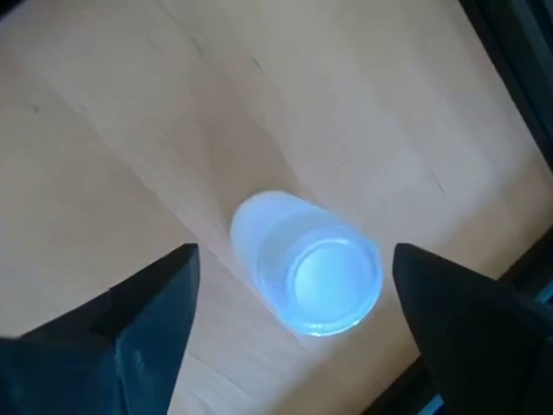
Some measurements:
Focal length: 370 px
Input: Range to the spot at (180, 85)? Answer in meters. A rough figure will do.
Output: ~0.14 m
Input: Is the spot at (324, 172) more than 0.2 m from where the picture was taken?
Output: No
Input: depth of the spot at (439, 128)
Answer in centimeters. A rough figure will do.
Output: ~17 cm
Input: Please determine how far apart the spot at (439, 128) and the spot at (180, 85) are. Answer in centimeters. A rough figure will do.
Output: ~11 cm
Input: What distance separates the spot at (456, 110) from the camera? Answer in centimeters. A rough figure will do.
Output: ~17 cm
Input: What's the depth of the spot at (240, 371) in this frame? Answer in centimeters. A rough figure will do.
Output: ~16 cm
